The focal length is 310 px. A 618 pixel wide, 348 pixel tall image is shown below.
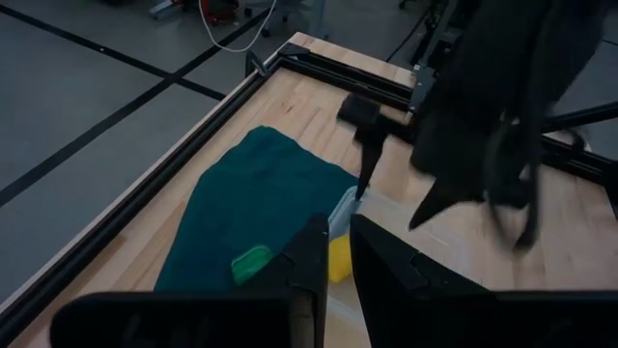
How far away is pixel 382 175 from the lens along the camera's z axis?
547mm

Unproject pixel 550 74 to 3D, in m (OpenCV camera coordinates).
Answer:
(0.127, -0.054, 0.164)

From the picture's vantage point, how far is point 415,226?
0.334 meters

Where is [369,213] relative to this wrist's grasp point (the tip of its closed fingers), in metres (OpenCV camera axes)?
(0.081, 0.038, 0.380)

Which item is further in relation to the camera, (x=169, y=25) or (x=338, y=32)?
(x=338, y=32)

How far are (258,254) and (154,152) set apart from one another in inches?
56.88

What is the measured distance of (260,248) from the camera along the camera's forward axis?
379mm

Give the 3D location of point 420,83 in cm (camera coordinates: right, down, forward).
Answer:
(25.5, -21.7, 72.6)

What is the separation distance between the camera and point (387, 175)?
549 mm

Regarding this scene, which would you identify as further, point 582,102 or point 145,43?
point 582,102

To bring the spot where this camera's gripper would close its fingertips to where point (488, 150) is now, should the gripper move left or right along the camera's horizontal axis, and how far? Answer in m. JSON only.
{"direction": "right", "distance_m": 0.106}

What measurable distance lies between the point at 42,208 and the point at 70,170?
21.4cm

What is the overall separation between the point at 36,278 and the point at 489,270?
579 mm

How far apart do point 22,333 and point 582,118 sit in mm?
864

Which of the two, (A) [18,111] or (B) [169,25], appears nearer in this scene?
(A) [18,111]

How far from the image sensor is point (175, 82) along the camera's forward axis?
199.2cm

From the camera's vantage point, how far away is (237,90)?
0.616 m

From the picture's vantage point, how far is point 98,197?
1377 mm

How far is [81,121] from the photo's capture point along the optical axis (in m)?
1.653

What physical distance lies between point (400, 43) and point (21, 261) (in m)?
3.019

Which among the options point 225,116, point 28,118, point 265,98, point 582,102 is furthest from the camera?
point 582,102

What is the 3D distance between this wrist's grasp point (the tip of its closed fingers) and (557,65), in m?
0.151

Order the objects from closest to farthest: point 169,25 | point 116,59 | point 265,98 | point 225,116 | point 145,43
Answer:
point 225,116, point 265,98, point 116,59, point 145,43, point 169,25

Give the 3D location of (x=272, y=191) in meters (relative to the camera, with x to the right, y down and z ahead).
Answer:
(-0.059, 0.023, 0.481)

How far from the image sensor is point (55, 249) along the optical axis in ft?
3.940

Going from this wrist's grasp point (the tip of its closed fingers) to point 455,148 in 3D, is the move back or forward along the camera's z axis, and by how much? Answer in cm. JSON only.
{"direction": "forward", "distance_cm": 10.3}

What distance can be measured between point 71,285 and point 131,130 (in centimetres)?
152.9
